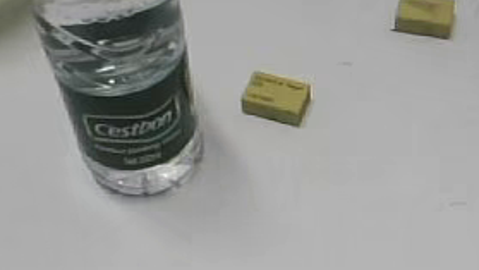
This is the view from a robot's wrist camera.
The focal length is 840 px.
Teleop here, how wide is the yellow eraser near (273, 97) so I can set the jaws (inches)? 0.9
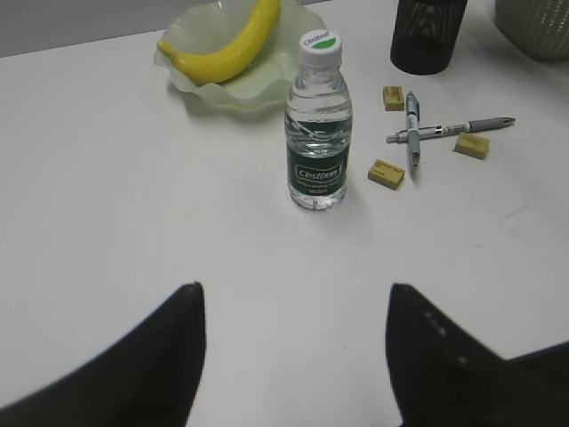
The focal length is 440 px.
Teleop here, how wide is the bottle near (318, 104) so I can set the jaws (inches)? 2.1
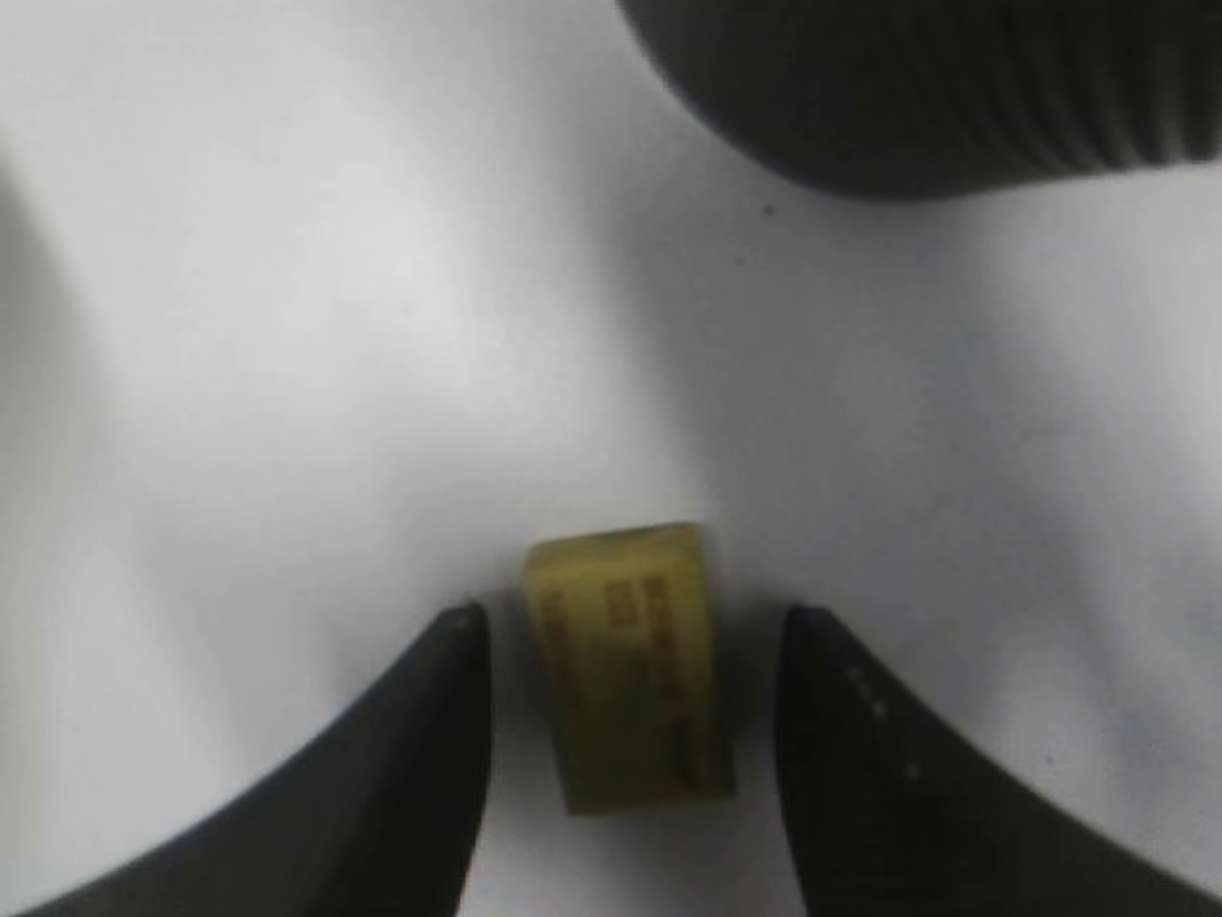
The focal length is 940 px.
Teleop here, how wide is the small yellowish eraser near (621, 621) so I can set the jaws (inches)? 0.8
